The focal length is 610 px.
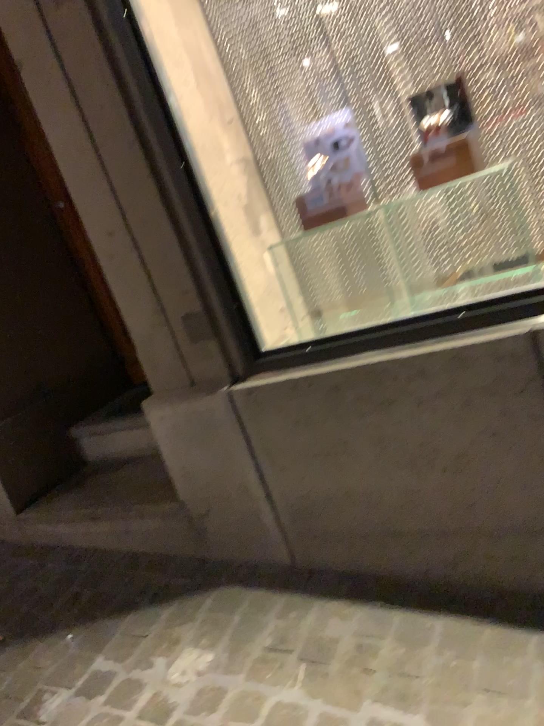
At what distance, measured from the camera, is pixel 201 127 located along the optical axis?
1686 millimetres

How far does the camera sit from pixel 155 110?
4.99 ft

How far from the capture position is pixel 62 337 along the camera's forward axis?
2707 mm

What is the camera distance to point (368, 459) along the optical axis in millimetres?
1567

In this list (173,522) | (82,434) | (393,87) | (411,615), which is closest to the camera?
(411,615)

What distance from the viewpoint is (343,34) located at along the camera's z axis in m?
1.81

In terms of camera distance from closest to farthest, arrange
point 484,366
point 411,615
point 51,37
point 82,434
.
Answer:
point 484,366, point 411,615, point 51,37, point 82,434

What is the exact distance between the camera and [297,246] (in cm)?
212

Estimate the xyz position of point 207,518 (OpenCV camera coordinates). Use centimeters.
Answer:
(-20, 52, 192)

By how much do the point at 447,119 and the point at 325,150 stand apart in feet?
1.10

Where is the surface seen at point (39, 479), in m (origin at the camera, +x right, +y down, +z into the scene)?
(-0.94, 0.50, 2.46)

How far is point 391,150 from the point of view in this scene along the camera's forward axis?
6.10 feet

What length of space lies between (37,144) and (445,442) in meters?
2.14

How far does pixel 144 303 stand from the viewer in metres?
1.72

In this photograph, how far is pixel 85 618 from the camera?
69.8 inches

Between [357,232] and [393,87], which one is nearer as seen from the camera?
[393,87]

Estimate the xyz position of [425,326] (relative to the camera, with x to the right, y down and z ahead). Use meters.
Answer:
(0.36, -0.07, 1.40)

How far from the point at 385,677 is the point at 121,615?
80 cm

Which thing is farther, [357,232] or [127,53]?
[357,232]

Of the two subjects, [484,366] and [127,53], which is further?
[127,53]

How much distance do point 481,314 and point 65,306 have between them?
1.99m

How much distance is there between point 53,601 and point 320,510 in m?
0.90

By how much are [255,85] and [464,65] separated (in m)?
0.69
